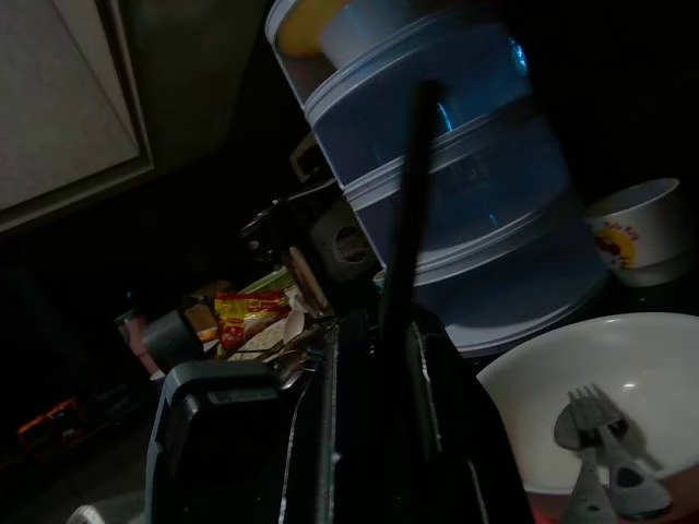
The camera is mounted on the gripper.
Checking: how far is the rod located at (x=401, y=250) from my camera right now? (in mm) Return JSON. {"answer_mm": 87}
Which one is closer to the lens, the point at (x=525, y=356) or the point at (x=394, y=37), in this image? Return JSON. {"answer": "point at (x=525, y=356)"}
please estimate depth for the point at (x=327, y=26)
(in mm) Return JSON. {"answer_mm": 462}
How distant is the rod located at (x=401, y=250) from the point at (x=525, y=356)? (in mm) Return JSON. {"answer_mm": 263}
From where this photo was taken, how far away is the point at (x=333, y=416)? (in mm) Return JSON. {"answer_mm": 68}
